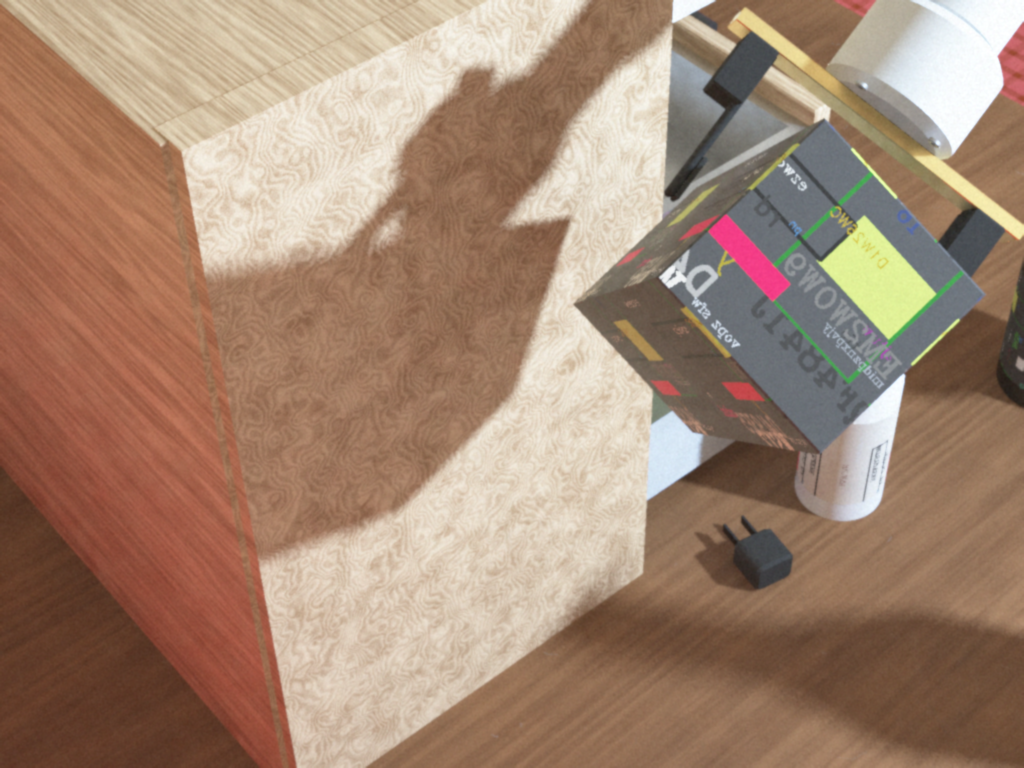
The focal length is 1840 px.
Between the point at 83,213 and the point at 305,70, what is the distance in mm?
136

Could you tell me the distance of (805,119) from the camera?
97.2 cm

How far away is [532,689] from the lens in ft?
3.331

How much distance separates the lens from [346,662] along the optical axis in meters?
0.911

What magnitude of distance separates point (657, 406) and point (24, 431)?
37.7 cm

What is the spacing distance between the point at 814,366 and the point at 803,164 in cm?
6.4

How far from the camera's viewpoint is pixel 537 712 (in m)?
1.005

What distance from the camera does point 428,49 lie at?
702mm

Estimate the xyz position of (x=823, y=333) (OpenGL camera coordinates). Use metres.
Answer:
(0.098, 0.016, -0.579)

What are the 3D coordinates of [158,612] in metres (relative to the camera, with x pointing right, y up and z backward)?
(-0.191, -0.124, -0.996)

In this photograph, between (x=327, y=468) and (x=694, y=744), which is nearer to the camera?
(x=327, y=468)

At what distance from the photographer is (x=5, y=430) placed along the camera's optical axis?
1078 millimetres

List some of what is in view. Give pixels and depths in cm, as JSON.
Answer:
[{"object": "plug", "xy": [760, 555], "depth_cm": 105.0}]

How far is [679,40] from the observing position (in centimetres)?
102.5

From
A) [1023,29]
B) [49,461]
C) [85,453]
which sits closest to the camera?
[85,453]

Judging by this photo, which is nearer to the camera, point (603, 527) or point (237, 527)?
point (237, 527)

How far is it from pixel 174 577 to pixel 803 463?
1.243ft

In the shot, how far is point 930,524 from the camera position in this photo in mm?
1092
